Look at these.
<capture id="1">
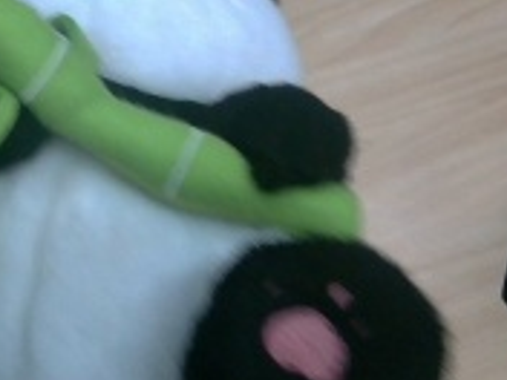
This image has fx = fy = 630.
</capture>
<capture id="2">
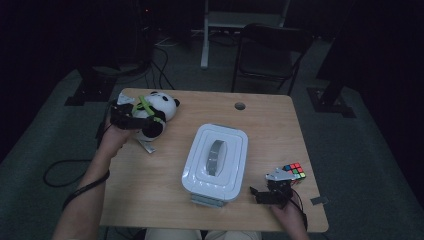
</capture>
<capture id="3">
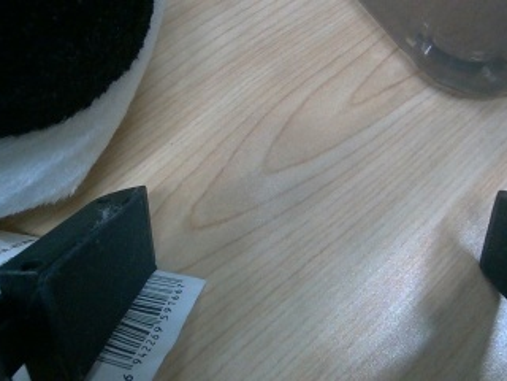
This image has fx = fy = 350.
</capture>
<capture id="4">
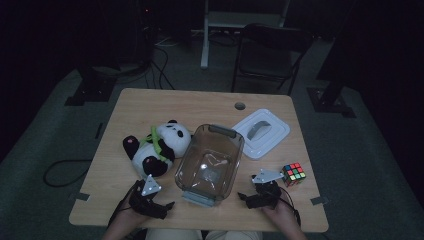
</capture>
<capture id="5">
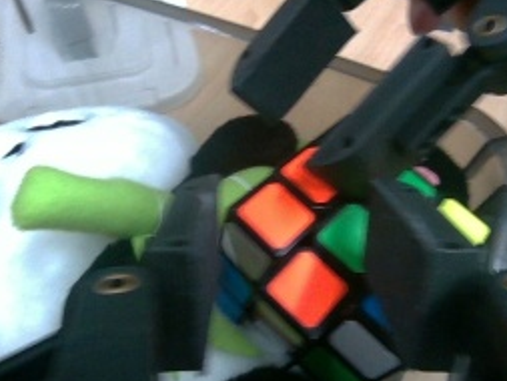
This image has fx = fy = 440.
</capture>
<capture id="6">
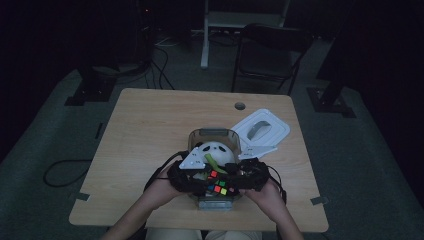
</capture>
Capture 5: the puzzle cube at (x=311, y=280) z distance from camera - 11.3 cm
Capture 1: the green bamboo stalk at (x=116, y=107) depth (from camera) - 14.4 cm
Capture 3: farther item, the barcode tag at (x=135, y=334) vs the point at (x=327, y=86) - the point at (x=327, y=86)
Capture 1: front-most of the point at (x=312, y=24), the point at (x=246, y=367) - the point at (x=246, y=367)
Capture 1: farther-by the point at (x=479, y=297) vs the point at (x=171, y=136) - 11.4 cm
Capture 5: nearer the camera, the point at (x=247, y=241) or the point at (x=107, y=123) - the point at (x=247, y=241)
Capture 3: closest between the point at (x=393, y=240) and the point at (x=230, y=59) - the point at (x=393, y=240)
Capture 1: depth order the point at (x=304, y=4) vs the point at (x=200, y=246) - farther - the point at (x=304, y=4)
